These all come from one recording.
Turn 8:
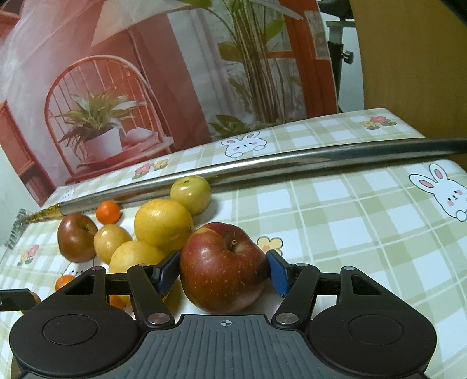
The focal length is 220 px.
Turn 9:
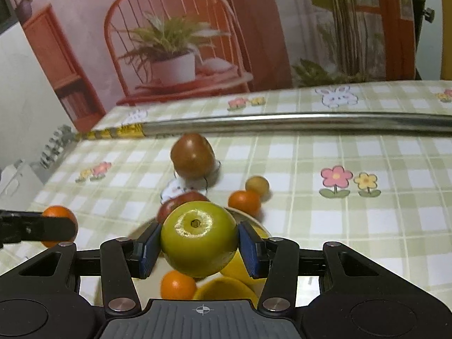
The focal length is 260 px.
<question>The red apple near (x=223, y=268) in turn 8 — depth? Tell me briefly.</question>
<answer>Depth: 113 millimetres.</answer>
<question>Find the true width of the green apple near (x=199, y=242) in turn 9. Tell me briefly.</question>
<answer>Around 39 millimetres across.</answer>
